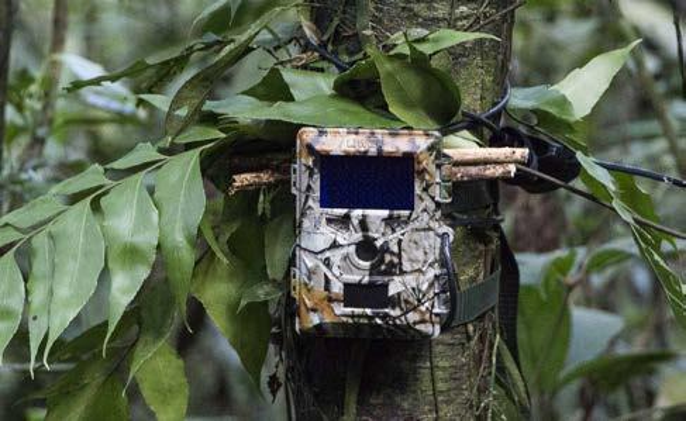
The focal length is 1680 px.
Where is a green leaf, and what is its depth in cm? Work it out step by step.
Pixel: (317, 113)
Edge pixels: (223, 109), (403, 124)
Size in the image = √((403 - 223)² + (124 - 109)²) = 181 px
Physical size ≈ 12.0 cm
Depth = focal length · physical size / size in the image = 1680 · 12.0 / 181 = 111.4 cm
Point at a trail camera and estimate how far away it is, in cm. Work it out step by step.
Pixel: (369, 234)
Edge pixels: (364, 130), (373, 337)
Size in the image = √((373 - 364)² + (337 - 130)²) = 207 px
Physical size ≈ 13.2 cm
Depth = focal length · physical size / size in the image = 1680 · 13.2 / 207 = 107.1 cm
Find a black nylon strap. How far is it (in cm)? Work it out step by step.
Pixel: (509, 296)
Edge pixels: (500, 227), (517, 365)
Size in the image = √((517 - 500)² + (365 - 227)²) = 139 px
Physical size ≈ 10.5 cm
Depth = focal length · physical size / size in the image = 1680 · 10.5 / 139 = 126.9 cm
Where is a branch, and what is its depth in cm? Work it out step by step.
Pixel: (488, 155)
Edge pixels: (445, 154), (527, 155)
Size in the image = √((527 - 445)² + (155 - 154)²) = 82 px
Physical size ≈ 5.4 cm
Depth = focal length · physical size / size in the image = 1680 · 5.4 / 82 = 110.6 cm
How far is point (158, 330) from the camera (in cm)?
120.1
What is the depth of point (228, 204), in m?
1.197
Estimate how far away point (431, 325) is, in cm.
108.2
